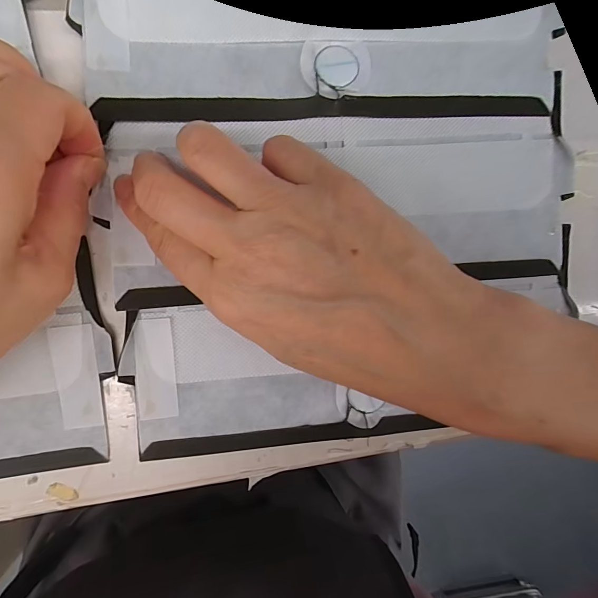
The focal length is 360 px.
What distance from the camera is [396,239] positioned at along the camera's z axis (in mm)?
126

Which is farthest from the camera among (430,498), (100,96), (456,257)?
(430,498)

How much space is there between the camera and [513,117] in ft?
0.632

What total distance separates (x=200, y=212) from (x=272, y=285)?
0.122 ft

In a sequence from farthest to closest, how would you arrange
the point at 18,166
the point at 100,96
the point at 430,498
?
the point at 430,498 → the point at 100,96 → the point at 18,166

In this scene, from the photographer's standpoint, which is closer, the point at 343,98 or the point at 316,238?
the point at 316,238

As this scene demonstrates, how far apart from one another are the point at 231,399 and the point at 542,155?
21.2cm

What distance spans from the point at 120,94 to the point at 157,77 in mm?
19

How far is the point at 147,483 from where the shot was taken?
0.179 meters

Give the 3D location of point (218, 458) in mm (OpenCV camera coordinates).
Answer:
(-42, 83, 185)

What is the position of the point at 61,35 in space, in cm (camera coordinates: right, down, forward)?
(-11.0, -12.1, 16.4)

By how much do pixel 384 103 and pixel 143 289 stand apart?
15.2cm

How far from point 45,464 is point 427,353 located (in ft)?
0.605

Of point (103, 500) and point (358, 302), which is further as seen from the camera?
point (103, 500)

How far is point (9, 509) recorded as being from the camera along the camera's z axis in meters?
0.171

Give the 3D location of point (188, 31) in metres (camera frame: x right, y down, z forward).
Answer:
(-0.052, -0.127, 0.169)

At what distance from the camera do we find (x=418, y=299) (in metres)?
0.122

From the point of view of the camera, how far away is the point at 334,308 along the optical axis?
0.124 meters

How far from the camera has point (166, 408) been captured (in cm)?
17.8

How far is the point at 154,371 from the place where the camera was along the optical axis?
176mm

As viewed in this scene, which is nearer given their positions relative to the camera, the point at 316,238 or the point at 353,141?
the point at 316,238

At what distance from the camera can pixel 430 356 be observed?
0.123 m

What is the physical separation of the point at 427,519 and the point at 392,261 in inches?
59.93
